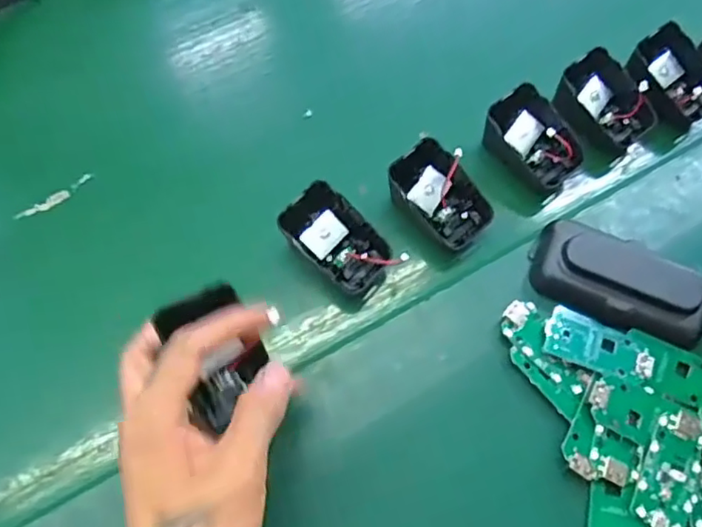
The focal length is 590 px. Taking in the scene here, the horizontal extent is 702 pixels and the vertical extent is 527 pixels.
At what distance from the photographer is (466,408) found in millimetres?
354

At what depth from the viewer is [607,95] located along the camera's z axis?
0.427 metres

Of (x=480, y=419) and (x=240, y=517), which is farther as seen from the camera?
(x=480, y=419)

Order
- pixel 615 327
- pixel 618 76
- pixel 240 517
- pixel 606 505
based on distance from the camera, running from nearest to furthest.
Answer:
pixel 240 517 → pixel 606 505 → pixel 615 327 → pixel 618 76

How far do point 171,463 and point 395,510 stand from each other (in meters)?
0.146

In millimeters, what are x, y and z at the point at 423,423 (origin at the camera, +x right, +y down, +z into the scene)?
(44, 96, 354)

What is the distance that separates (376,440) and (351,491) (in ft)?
0.105

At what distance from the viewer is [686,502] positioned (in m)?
0.322

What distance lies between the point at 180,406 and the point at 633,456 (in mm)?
247

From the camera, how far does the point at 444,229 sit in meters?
0.390

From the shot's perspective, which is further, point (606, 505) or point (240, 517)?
point (606, 505)

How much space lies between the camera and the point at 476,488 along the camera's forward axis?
34.1cm

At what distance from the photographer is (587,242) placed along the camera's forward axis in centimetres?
36.5

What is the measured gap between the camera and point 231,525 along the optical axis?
24.1 cm

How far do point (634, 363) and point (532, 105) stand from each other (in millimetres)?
183

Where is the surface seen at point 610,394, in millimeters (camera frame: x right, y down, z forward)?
(149, 75, 339)

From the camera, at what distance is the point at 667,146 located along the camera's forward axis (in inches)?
17.29

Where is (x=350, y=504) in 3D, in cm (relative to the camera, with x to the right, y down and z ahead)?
(0.0, 13.8, 33.8)

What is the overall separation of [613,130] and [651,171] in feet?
0.127

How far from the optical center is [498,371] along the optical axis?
1.165 feet

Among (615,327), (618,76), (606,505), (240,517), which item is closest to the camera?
(240,517)

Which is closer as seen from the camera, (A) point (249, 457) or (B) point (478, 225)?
(A) point (249, 457)

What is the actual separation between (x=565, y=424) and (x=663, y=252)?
0.134 meters
